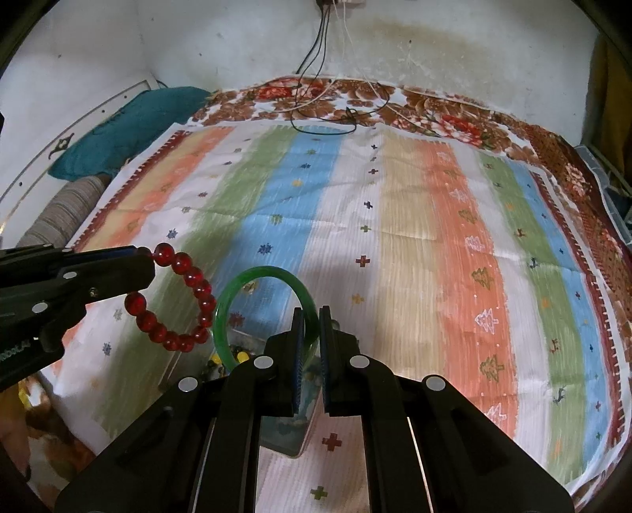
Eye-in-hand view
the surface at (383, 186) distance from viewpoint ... 42.8 centimeters
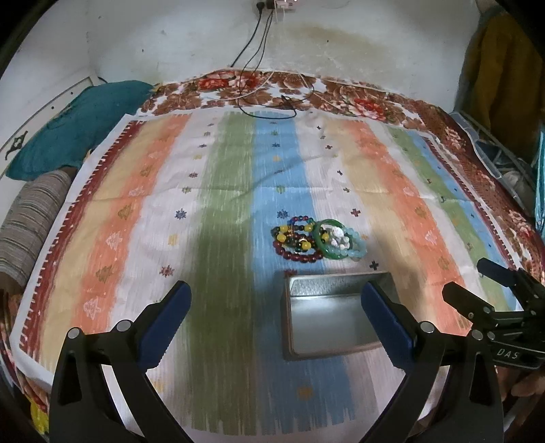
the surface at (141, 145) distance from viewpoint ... 49.2 centimeters
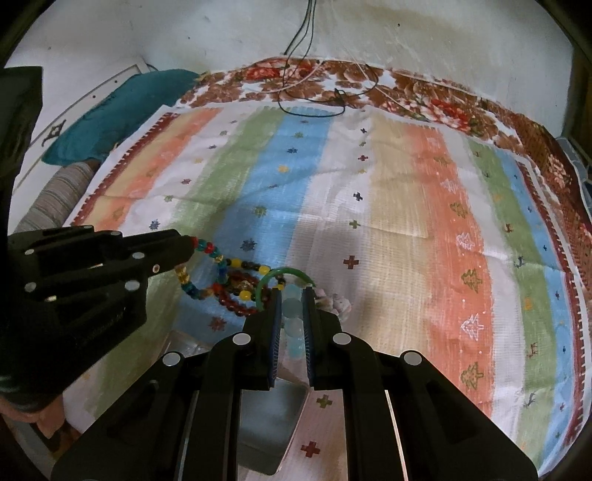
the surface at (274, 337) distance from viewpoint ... 8.2 centimeters
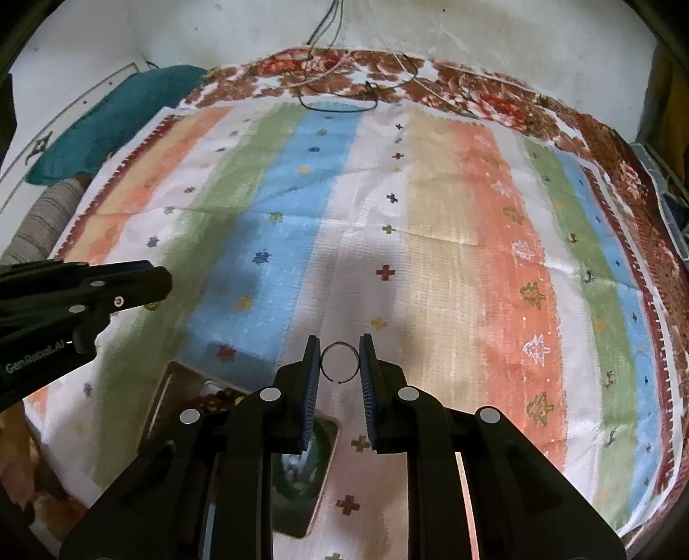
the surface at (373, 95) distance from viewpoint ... 53.9 centimeters
